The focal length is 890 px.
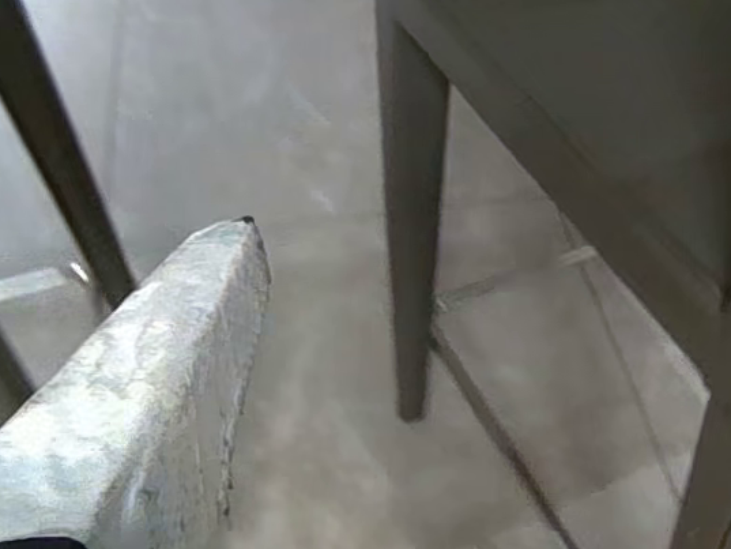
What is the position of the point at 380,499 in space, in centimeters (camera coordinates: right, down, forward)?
(1.8, 23.0, 91.2)

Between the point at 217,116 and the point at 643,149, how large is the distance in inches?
41.14

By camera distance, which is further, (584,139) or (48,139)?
(48,139)

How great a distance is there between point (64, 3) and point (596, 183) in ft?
4.701

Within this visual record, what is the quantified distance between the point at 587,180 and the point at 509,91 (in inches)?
2.95

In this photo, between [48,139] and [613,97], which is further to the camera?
[48,139]

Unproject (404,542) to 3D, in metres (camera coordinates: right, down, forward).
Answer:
(0.041, 0.266, 0.877)

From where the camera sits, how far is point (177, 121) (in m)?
1.378

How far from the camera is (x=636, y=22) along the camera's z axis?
0.475 metres

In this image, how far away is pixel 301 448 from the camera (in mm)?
963

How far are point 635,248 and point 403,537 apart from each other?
0.572 meters

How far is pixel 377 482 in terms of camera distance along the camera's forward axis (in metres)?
0.927

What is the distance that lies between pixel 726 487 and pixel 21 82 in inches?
23.68

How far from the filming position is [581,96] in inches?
17.24

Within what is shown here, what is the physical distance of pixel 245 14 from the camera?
1569mm

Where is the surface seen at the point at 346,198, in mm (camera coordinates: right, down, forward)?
(-21, -104, 1232)

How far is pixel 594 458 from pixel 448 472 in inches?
6.17

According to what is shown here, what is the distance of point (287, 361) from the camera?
1046 mm

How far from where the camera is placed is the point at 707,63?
44.6 cm

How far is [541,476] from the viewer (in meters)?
0.913
